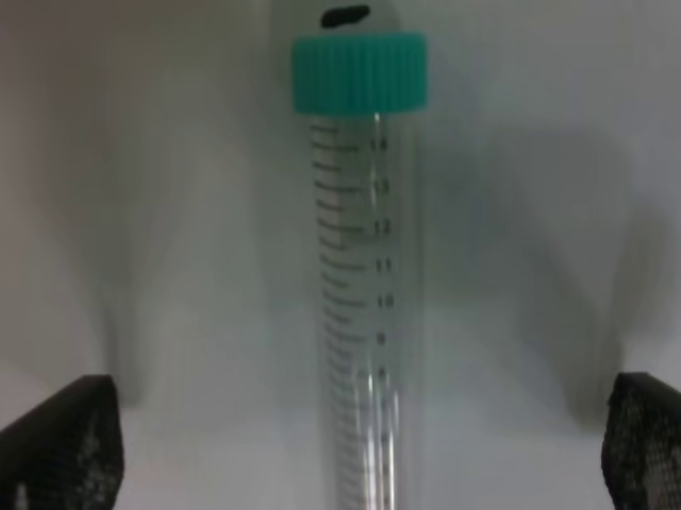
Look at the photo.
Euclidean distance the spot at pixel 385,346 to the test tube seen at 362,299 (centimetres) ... 1.2
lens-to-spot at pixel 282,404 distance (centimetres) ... 13.7
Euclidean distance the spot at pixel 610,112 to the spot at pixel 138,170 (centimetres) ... 8.8
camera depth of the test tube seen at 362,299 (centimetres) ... 12.8
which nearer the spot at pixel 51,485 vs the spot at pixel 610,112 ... spot at pixel 51,485
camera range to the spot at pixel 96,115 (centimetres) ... 12.1
